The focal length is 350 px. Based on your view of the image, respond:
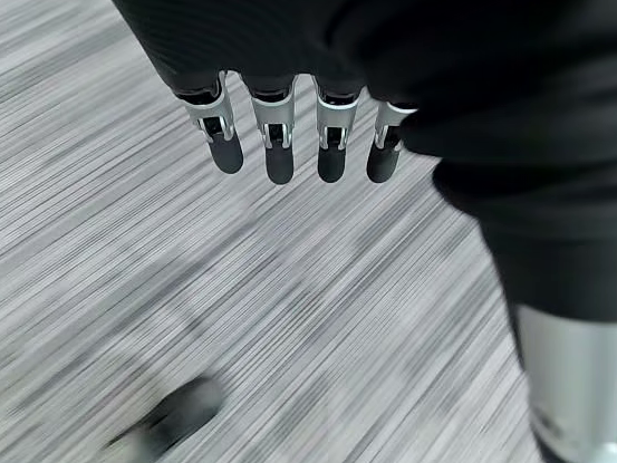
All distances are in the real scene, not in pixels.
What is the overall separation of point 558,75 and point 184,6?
0.062 meters

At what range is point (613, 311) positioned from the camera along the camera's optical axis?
5.9 centimetres

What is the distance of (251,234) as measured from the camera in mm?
523

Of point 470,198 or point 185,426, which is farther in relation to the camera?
point 185,426

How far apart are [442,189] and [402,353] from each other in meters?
0.551

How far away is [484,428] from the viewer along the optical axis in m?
0.567

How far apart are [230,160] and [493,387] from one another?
614mm

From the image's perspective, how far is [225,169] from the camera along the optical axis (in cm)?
19.4

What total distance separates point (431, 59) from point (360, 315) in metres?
0.532

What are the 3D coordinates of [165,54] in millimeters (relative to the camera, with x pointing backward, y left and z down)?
(-80, 32, -40)

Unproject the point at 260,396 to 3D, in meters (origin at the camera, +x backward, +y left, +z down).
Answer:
(-0.499, 0.070, 0.243)

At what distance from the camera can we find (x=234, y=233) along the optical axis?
0.516 meters

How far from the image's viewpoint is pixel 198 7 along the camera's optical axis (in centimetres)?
6.6

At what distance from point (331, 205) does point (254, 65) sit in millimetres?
490

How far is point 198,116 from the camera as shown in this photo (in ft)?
0.457

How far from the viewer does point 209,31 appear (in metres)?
0.071

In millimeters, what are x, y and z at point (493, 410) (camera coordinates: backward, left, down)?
(-578, -309, 299)

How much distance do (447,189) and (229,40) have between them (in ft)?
0.170

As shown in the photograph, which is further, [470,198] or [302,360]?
[302,360]

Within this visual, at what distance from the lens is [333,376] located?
1.733 ft

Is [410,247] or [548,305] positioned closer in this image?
[548,305]
